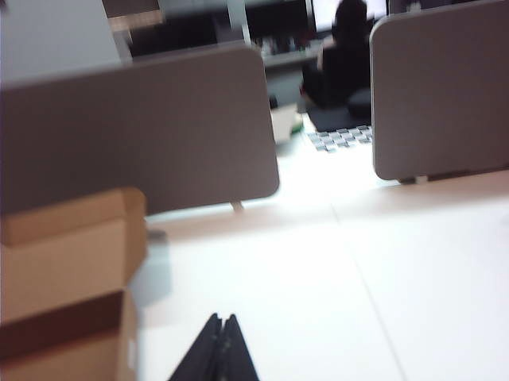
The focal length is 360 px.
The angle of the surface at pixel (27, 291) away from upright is 84 deg.
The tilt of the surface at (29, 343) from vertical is 4 deg.
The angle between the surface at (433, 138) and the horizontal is 87 deg.
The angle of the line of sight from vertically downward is 64 deg.
